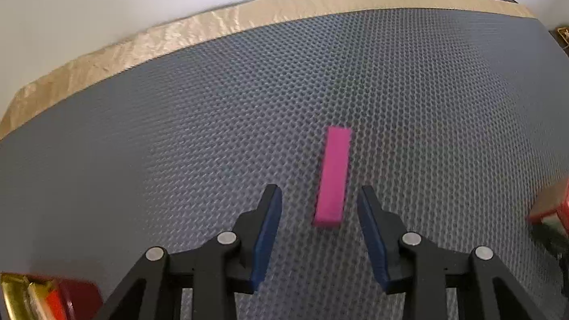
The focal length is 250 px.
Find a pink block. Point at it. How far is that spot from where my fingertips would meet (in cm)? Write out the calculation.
Where the fingertips would meet: at (318, 187), depth ≈ 13.1 cm
Pink block: at (328, 215), depth ≈ 13.8 cm
Forward = object depth - fingertip depth = 13.8 - 13.1 = 0.7 cm
Right of the fingertips ≈ 0.5 cm
Down from the fingertips ≈ 1.9 cm
Total distance = √(forward² + right² + down²) = √(0.7² + 0.5² + 1.9²) = 2.1 cm
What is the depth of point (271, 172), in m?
0.17
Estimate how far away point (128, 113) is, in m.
0.18
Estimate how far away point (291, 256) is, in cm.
13.9
